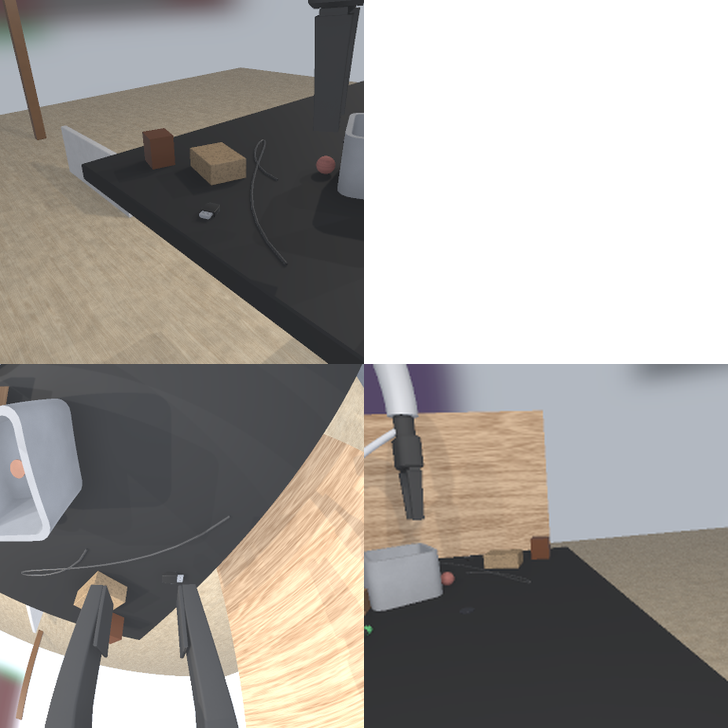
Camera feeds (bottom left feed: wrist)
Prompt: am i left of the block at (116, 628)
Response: nope

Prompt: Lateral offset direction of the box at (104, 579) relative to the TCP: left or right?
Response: Should be left.

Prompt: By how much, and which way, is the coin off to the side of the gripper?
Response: Best guess: 15.0 centimeters to the left.

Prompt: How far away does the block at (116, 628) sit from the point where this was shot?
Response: Somewhere near 34.5 centimeters.

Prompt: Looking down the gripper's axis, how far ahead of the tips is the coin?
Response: About 11.9 centimeters along the axis.

